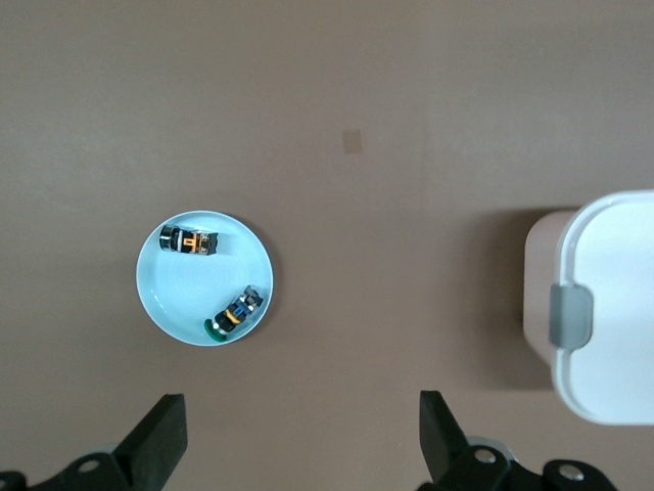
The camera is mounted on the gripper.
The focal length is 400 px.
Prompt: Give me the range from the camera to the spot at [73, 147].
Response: 53.2 centimetres

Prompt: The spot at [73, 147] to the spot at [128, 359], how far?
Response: 30.4 centimetres

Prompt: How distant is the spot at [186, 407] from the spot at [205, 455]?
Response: 8.0 centimetres

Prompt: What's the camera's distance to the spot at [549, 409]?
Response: 56.2 centimetres

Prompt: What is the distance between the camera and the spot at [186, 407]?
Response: 57.5 centimetres

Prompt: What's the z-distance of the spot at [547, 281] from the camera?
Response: 42.1 centimetres

